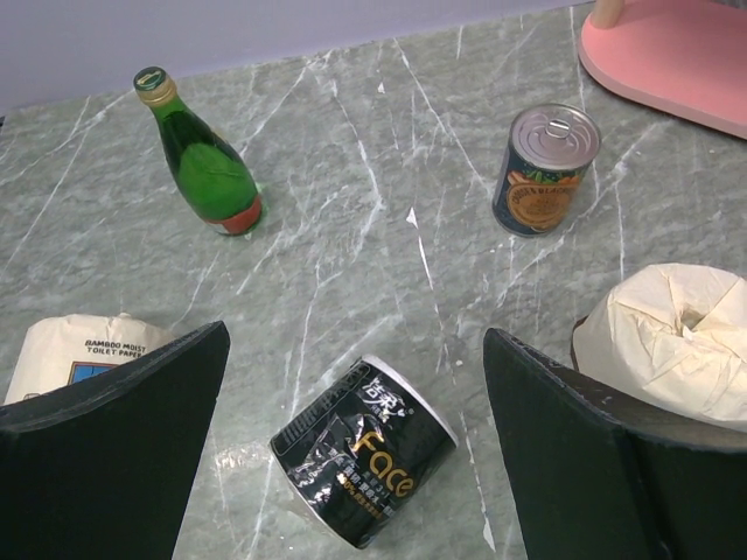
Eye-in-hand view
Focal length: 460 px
If the robot's leftward approach in the camera view was meant to end in line with the green bottle at x=214, y=180, which error did it make, overshot or stopped short?
A. stopped short B. overshot
Answer: A
To get the green bottle at x=214, y=180 more centred, should the arm rotate the camera a bit right?
A. yes B. no
Answer: B
